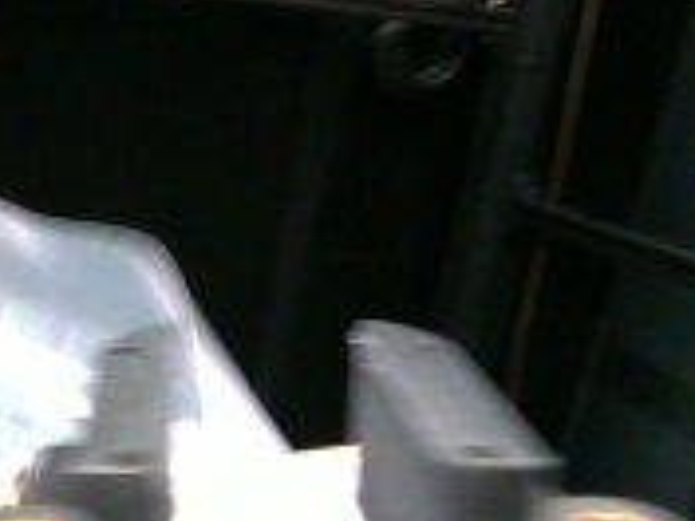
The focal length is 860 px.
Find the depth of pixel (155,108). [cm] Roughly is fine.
126 centimeters.
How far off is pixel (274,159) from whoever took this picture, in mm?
1407 millimeters.
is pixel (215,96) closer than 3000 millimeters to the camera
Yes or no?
Yes.
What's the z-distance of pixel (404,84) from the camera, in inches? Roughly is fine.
59 inches.
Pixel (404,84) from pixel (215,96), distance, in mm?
342 millimeters.
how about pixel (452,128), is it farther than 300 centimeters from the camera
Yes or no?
No.
